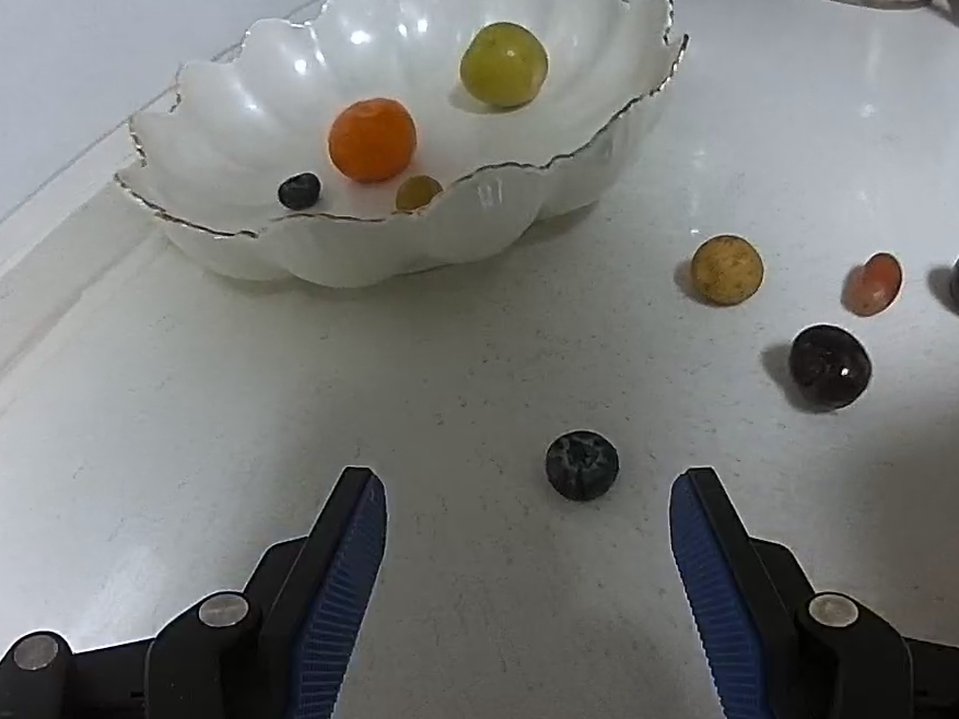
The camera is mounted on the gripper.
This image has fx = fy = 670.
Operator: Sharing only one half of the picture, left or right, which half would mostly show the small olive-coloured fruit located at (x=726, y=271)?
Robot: right
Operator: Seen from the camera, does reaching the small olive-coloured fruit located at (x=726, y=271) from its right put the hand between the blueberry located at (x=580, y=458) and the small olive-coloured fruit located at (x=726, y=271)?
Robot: no
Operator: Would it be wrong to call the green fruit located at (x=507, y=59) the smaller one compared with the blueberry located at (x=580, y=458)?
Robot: yes
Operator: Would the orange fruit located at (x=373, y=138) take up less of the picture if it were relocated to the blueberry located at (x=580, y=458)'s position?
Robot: no
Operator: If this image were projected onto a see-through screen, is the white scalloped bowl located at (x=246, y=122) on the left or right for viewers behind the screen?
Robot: right
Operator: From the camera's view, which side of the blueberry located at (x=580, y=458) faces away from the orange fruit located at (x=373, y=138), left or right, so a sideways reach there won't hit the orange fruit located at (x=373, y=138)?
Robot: right
